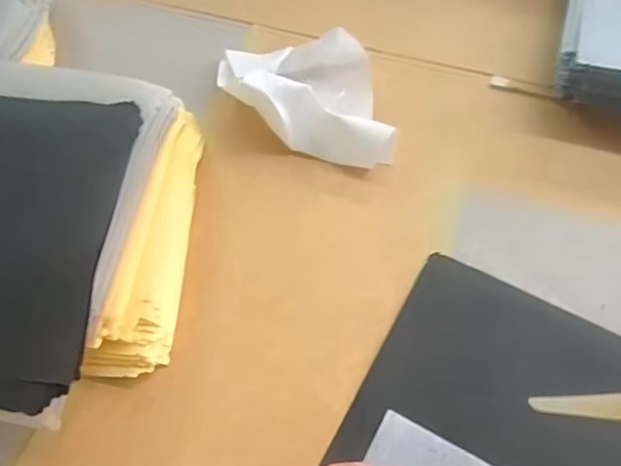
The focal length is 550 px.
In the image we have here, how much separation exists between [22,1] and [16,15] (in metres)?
0.014

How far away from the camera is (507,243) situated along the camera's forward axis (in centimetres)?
32.6

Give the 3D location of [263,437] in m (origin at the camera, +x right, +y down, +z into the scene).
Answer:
(-0.024, 0.104, 0.278)

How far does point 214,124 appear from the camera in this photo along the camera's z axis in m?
0.387

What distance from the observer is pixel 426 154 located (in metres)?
0.354

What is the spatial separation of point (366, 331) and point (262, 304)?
61mm

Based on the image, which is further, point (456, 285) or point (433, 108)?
point (433, 108)

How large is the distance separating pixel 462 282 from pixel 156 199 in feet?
0.597

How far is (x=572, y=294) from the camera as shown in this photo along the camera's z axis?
306mm

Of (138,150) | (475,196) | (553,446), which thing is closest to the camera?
(553,446)

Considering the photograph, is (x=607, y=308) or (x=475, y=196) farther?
(x=475, y=196)

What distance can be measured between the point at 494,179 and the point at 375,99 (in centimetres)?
9.6

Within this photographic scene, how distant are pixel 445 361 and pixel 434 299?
0.035 metres

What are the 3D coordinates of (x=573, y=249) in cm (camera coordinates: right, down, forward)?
(15.6, 1.0, 32.1)

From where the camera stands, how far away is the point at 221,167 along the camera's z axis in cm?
36.0

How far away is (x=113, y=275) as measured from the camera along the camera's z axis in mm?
286

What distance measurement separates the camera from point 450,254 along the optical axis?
322mm

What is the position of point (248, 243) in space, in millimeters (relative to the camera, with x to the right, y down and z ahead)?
(-38, 6, 332)

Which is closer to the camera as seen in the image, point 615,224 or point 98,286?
point 98,286

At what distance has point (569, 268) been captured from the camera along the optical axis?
314 mm

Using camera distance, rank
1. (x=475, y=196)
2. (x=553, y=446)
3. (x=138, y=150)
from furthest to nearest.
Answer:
(x=475, y=196), (x=138, y=150), (x=553, y=446)

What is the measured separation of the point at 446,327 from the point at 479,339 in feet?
0.061

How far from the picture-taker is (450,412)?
11.15 inches
